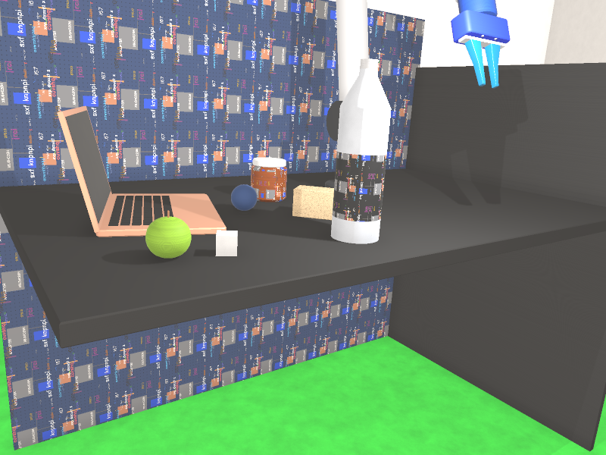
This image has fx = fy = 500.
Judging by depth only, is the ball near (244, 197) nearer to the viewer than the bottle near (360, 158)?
No.
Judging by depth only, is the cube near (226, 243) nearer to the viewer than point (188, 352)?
Yes.
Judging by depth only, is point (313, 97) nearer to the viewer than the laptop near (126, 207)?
No.
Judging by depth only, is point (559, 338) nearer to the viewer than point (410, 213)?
No.
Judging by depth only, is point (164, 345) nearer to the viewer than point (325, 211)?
No.
